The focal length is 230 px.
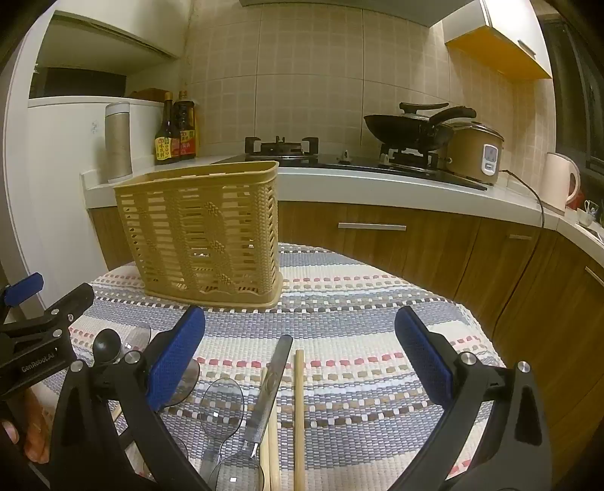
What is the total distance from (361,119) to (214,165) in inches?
32.78

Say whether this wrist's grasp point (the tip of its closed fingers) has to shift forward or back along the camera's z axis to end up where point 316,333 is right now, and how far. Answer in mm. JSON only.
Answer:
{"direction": "forward", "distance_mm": 88}

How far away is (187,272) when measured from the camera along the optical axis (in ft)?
0.75

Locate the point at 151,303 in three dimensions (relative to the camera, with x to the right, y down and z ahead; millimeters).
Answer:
(-185, 71, 240)

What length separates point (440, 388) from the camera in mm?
58

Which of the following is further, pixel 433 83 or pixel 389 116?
pixel 433 83

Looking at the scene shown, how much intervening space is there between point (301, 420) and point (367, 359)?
3.25 inches

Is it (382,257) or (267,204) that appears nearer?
(267,204)

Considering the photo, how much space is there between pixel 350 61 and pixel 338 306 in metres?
0.99

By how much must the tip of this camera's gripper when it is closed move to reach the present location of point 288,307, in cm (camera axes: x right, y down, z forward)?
(-1.5, 3.0, 11.9)

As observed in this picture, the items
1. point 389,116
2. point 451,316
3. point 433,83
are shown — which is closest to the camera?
point 451,316

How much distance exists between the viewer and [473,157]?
68.5 cm

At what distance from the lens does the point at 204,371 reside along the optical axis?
0.17 meters

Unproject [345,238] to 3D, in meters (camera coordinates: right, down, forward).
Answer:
(0.089, -0.014, 0.462)

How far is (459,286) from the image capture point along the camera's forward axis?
0.53m

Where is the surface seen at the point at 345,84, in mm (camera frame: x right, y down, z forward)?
(186, -673, 790)

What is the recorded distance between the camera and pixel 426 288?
0.53 metres

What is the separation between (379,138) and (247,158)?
43.0 centimetres

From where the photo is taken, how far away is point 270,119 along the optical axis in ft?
2.83

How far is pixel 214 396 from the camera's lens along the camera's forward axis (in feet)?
0.49

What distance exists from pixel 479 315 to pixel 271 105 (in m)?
1.12

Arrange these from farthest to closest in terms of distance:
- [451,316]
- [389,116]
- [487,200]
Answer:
[389,116]
[487,200]
[451,316]

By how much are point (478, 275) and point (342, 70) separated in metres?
0.92

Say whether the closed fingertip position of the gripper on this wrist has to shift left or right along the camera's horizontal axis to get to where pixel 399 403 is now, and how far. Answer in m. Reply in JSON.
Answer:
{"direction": "right", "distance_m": 0.078}

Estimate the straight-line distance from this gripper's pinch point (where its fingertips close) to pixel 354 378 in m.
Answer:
0.10

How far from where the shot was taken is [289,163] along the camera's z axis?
20.56 inches

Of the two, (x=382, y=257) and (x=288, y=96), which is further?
(x=288, y=96)
